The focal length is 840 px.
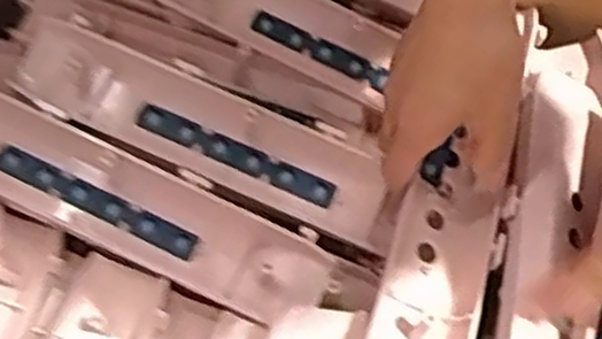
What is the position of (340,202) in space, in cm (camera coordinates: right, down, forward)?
(2.4, 2.0, 50.4)

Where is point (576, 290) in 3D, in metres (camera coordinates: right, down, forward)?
(0.122, 0.053, 0.377)

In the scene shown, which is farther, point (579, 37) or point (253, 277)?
point (579, 37)

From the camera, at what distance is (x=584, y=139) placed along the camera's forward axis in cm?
49.3

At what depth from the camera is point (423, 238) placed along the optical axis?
1.555ft

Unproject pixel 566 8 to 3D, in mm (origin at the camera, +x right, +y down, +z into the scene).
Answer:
(169, -102, 531)

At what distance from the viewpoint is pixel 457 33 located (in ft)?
1.277

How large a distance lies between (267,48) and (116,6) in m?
0.103

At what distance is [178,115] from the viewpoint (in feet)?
1.681

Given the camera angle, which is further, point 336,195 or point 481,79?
point 336,195

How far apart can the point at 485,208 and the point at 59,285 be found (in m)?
0.248

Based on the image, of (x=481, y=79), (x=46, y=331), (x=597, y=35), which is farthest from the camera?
(x=597, y=35)

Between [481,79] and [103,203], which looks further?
[103,203]

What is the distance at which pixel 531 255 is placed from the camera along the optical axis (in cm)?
45.7

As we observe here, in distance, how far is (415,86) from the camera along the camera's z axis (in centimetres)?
42.1

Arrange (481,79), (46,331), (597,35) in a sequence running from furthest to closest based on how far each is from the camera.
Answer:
(597,35), (46,331), (481,79)

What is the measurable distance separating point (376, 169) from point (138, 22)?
0.602 ft

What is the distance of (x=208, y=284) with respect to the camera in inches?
18.62

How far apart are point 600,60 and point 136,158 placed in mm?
294

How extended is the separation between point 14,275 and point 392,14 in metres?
0.304

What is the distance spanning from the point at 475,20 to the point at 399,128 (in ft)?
0.248

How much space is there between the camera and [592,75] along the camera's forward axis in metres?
0.535

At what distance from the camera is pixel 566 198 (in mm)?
466
